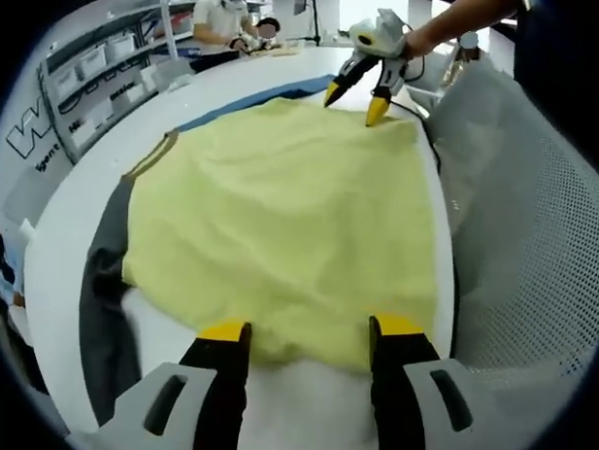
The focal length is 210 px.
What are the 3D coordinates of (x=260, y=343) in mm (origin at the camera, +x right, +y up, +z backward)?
(-25, -74, -113)

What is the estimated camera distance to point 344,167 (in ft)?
0.675

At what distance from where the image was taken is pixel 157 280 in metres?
0.138

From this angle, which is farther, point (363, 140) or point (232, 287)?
point (363, 140)

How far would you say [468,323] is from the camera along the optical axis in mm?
107

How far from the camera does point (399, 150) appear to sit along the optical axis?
0.226 meters

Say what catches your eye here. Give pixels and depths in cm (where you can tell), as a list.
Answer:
- shirt [281,217]: 17.3 cm
- mesh chair [518,246]
- white table [82,197]

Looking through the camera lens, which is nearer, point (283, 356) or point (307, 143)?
point (283, 356)

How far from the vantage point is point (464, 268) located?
13.8 cm

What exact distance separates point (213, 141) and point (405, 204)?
26.4 cm

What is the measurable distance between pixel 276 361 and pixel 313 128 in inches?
10.49

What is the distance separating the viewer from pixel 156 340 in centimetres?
11.3

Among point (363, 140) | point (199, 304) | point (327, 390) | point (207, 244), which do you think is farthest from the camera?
point (363, 140)

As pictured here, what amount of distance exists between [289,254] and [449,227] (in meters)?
0.150

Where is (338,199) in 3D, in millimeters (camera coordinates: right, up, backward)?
(34, 22, -179)

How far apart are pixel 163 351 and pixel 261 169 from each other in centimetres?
19.5

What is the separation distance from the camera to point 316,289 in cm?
13.3

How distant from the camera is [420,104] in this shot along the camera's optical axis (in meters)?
0.800
